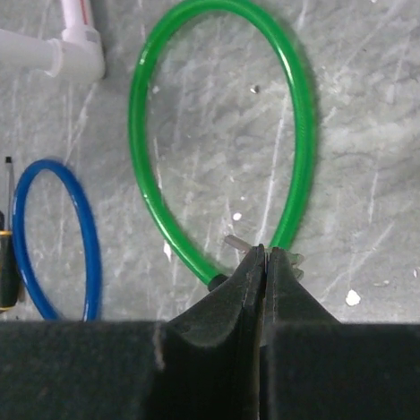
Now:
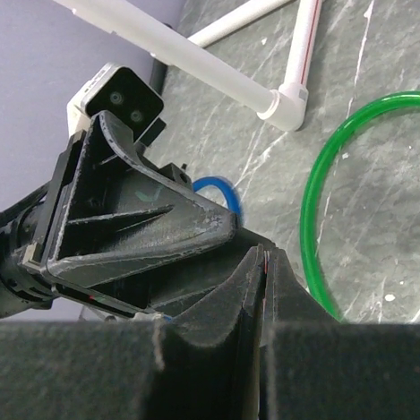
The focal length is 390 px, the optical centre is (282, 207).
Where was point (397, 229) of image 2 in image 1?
[223, 147]
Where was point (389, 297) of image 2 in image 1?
[236, 216]
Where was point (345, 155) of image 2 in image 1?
[155, 89]
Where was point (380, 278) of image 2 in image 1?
[223, 201]
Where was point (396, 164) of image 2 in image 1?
[203, 81]
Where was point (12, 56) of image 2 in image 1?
out of view
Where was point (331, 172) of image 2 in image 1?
[149, 111]
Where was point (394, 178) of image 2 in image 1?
[206, 96]
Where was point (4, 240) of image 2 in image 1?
moved
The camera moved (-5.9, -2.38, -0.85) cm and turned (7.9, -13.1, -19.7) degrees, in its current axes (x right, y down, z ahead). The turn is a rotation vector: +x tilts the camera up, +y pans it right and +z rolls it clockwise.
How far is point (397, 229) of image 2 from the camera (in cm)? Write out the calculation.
Same point in image 1: (223, 147)
Lens distortion: small
Corrected for the turn = (223, 147) rotated by (-7.9, 13.1, 19.7) degrees = (325, 200)
Shift in x = 325 - 397 = -72 px
Pixels from centre = 325 - 282 = 43 px
Depth = (focal length * move right - pixels from centre * move ahead) / shift = (390 * (-5.9) - 43 * (-0.85)) / (-72) = (-2301 - (-36.55)) / (-72) = -2264.45 / (-72) = 31.5 cm
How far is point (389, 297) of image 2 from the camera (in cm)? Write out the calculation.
Same point in image 1: (236, 216)
Lens distortion: small
Corrected for the turn = (236, 216) rotated by (-7.9, 13.1, 19.7) degrees = (314, 268)
Shift in x = 314 - 389 = -75 px
Pixels from centre = 314 - 282 = 32 px
Depth = (focal length * move right - pixels from centre * move ahead) / shift = (390 * (-5.9) - 32 * (-0.85)) / (-75) = (-2301 - (-27.2)) / (-75) = -2273.8 / (-75) = 30.3 cm
